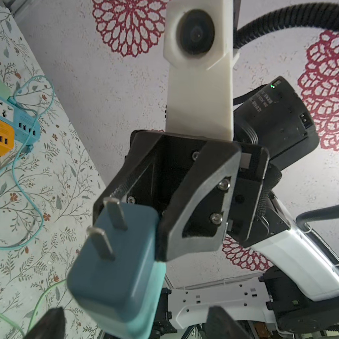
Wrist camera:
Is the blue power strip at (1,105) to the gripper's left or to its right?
It's left for the blue power strip at (1,105).
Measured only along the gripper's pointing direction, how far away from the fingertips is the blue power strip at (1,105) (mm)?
369mm forward.
